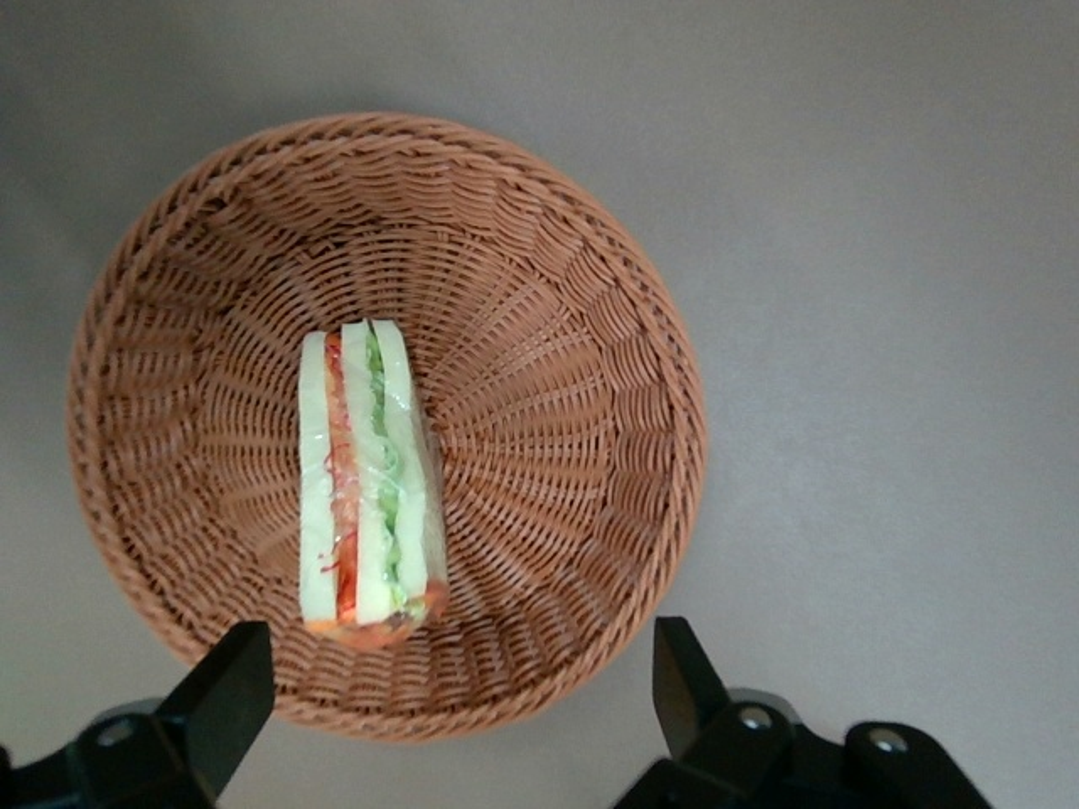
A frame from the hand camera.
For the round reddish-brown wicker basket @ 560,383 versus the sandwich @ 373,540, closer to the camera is the sandwich.
